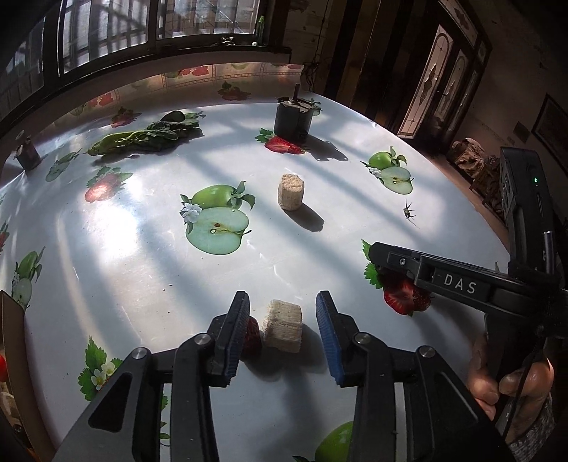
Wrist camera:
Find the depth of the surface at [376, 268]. Estimated at 19.0 cm.
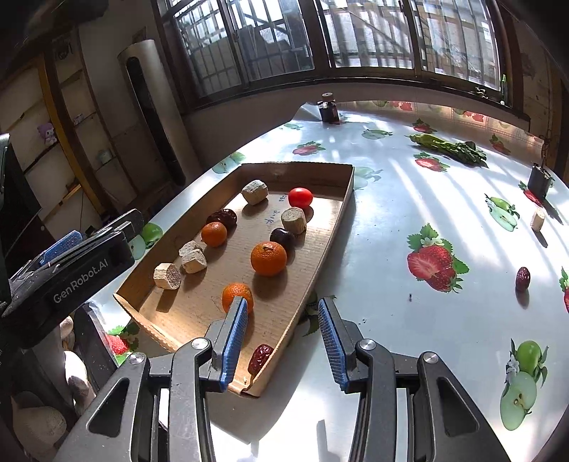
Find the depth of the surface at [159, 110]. Estimated at 134.8 cm.
